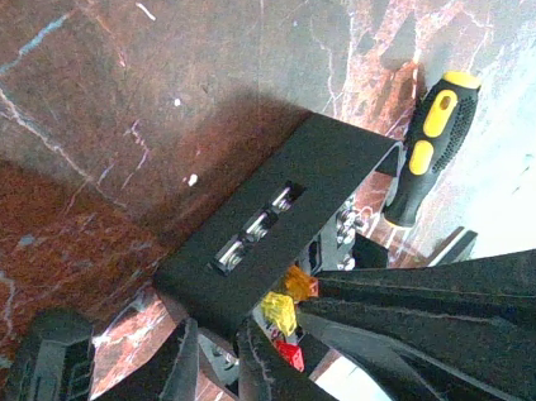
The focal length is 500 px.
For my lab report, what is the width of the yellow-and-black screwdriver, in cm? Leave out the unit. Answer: 2.4
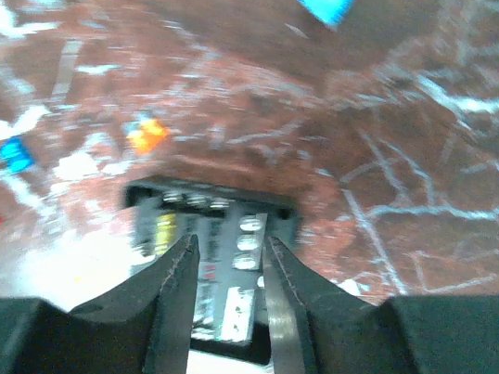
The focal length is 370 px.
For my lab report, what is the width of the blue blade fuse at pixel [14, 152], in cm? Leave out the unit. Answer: 1.4
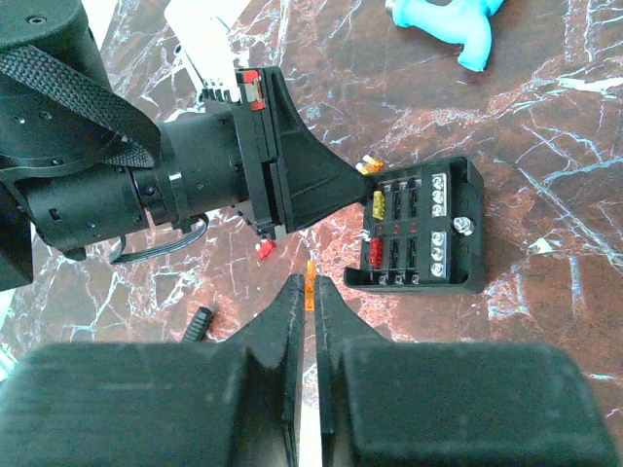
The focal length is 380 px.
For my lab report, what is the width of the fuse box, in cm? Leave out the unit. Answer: 8.1
